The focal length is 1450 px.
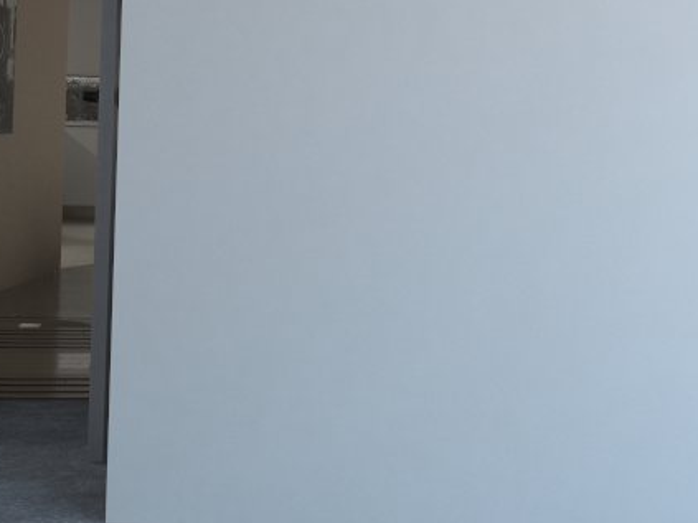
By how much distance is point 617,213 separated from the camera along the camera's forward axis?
10.6 ft

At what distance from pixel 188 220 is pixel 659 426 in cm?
115

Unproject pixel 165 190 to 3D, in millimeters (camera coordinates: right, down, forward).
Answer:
(-405, -159, 3248)

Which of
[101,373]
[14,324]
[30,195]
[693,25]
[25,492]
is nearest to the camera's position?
[693,25]

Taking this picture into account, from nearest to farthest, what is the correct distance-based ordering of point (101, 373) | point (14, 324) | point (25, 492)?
point (25, 492) < point (101, 373) < point (14, 324)

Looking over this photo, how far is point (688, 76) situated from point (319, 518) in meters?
1.29

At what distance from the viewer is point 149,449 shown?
330cm

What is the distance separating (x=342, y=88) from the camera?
3.22 metres

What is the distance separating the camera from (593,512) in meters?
3.28

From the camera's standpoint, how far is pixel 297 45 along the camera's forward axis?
321 cm

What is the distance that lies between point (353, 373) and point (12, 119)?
5.18 m

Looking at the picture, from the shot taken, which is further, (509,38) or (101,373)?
(101,373)

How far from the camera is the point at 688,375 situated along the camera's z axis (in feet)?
10.7

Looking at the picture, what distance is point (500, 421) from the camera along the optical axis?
3270mm

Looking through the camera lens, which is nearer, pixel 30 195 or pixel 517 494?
pixel 517 494

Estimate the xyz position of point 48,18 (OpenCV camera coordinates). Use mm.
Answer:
(-1818, -1474, 8820)

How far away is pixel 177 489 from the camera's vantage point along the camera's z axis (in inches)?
130

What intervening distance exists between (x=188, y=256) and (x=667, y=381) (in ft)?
3.62

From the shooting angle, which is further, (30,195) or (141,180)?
(30,195)

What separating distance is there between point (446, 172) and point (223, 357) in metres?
0.64

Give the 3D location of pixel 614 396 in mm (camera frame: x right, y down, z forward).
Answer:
(595, 301, 3258)

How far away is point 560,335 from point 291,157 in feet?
2.36

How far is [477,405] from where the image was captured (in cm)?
327
